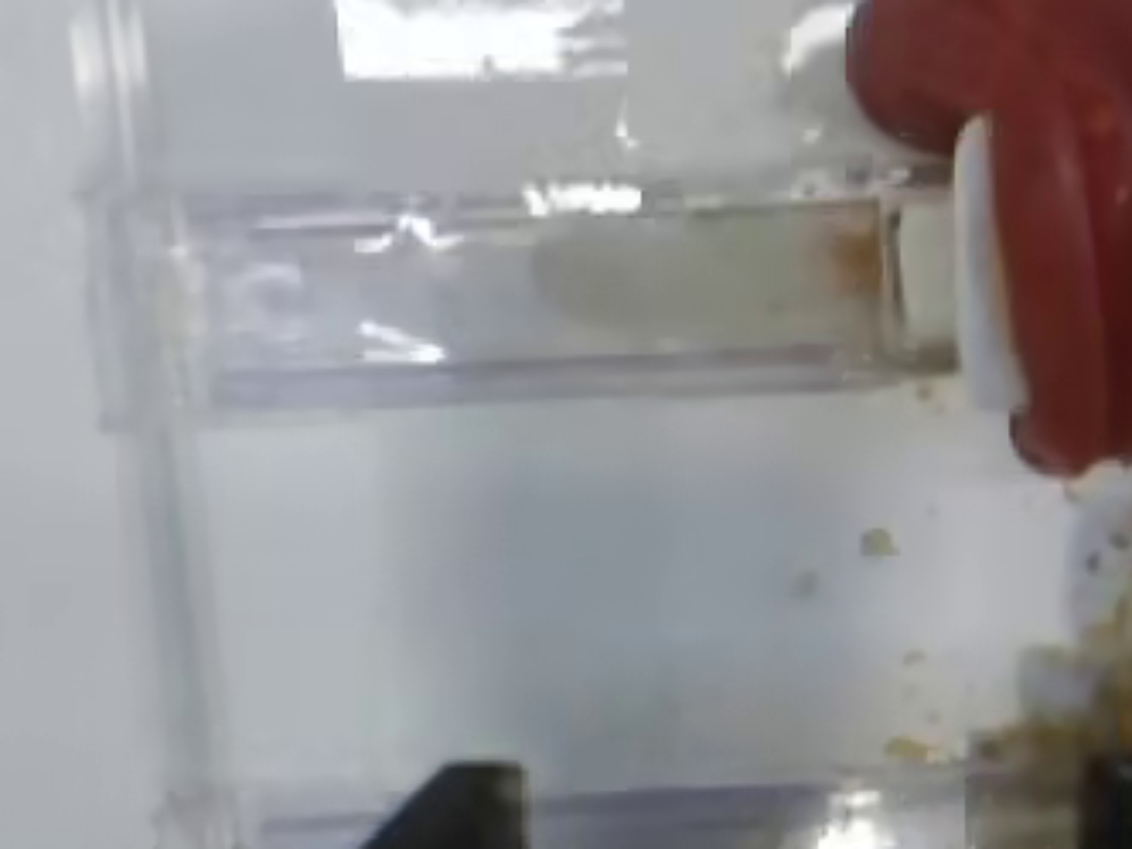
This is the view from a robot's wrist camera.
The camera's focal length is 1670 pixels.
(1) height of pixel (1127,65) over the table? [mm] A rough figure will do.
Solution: It's 55 mm up.
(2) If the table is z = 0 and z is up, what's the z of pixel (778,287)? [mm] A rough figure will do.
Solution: It's 0 mm up.
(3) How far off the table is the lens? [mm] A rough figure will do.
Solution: The camera is at 267 mm.
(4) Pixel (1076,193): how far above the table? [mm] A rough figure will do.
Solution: Its height is 58 mm.
